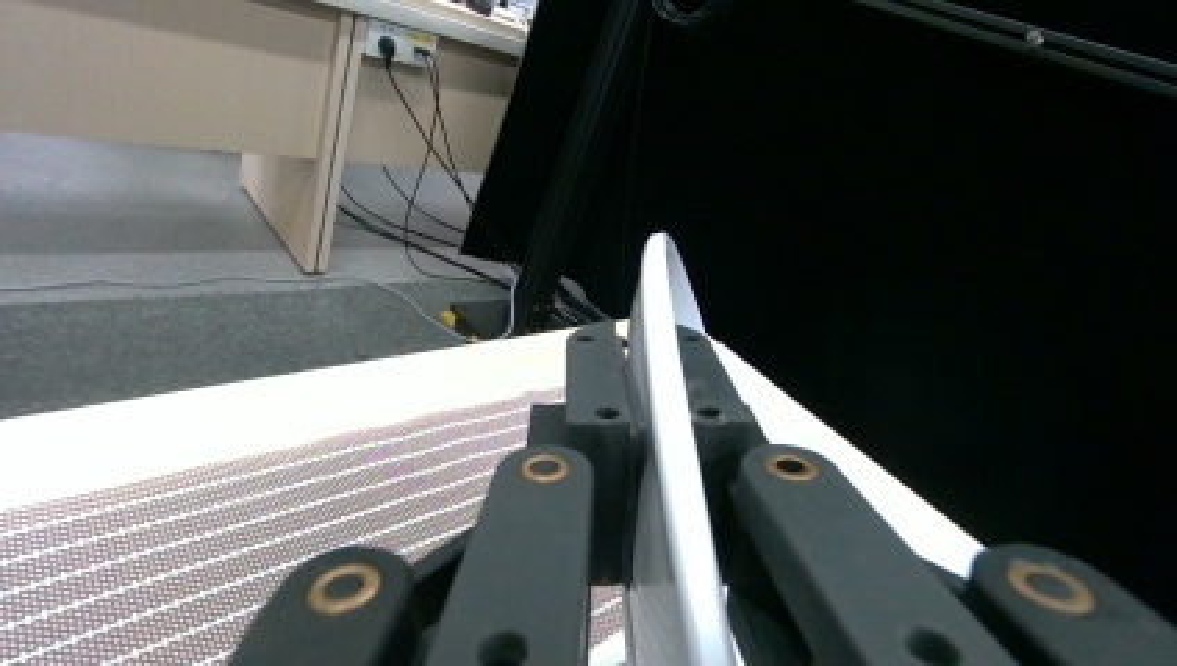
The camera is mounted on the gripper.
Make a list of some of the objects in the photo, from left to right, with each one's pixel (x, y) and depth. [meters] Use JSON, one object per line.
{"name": "striped woven placemat", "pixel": [176, 567], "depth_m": 0.223}
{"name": "wooden desk", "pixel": [287, 87], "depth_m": 1.343}
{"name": "white power strip", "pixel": [409, 43], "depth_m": 1.415}

